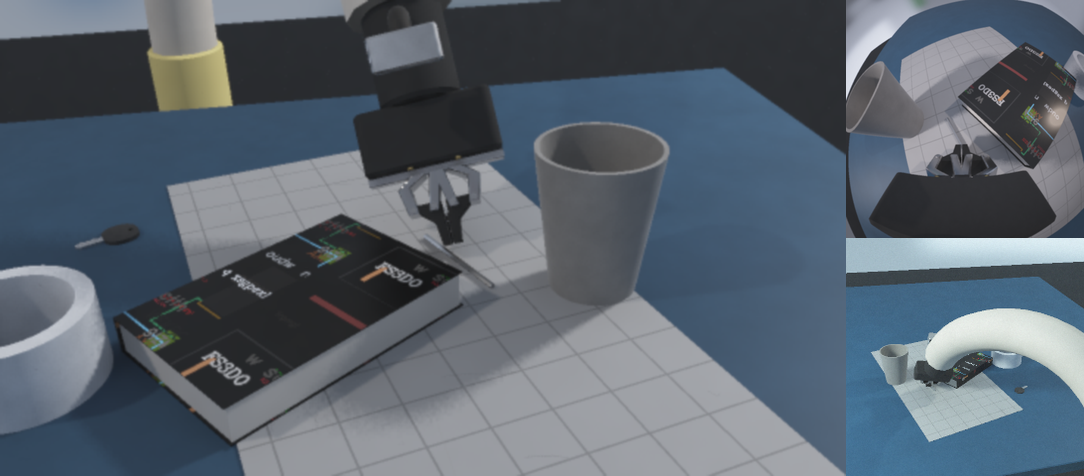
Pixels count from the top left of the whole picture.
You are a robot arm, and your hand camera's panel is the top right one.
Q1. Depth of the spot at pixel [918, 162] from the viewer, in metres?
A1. 0.136 metres

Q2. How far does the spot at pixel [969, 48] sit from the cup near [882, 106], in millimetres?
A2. 201 millimetres

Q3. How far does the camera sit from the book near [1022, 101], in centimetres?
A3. 11.2 centimetres

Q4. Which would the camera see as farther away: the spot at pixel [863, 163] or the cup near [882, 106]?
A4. The spot at pixel [863, 163]

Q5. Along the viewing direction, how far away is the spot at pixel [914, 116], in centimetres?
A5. 12.5 centimetres

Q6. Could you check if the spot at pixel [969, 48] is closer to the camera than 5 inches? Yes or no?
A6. No

